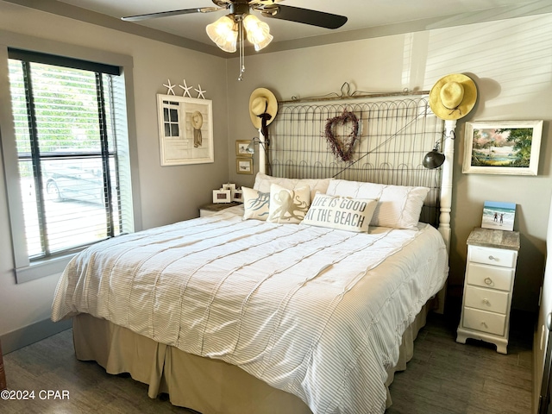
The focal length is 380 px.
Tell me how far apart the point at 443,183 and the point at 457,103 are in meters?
0.65

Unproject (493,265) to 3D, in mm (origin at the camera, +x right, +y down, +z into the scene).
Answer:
(1535, 410, 2688)

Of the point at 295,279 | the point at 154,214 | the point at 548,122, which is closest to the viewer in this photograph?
the point at 295,279

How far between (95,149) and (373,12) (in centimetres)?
256

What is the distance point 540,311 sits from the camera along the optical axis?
266cm

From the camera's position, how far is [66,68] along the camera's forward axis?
2932mm

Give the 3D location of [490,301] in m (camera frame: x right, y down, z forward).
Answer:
(1.52, 0.67, 2.71)

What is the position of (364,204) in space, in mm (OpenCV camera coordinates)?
(686, -17, 2959)

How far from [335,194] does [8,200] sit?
2.48m

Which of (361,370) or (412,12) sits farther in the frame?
(412,12)

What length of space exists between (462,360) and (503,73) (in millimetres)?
2175

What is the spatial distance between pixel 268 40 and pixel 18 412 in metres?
2.45

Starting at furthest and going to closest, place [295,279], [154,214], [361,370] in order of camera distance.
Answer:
[154,214] → [295,279] → [361,370]

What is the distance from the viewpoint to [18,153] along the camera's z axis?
8.81 ft

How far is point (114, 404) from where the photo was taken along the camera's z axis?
216cm

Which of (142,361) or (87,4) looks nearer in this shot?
(142,361)

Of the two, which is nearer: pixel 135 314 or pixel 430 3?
pixel 135 314

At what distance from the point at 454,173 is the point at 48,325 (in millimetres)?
3483

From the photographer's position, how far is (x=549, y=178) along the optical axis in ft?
9.51

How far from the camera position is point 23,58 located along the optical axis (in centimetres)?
266

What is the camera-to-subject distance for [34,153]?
9.14 ft

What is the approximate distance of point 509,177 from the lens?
119 inches

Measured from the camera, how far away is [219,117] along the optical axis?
433 cm
